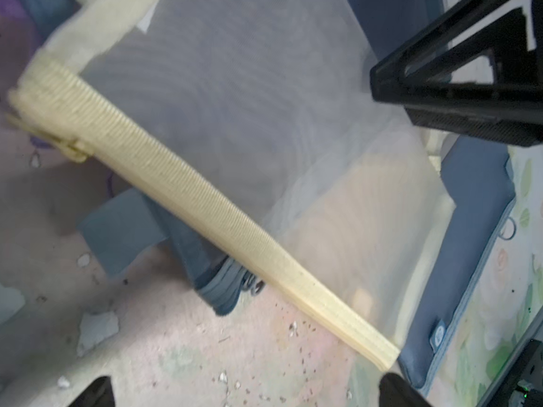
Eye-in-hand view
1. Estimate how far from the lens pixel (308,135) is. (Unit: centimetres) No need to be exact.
14
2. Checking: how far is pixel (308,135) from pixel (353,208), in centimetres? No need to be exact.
5
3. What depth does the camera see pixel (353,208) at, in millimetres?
170
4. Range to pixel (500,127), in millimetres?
149
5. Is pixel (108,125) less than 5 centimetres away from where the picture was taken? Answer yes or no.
No
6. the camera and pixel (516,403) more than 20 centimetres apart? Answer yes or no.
Yes
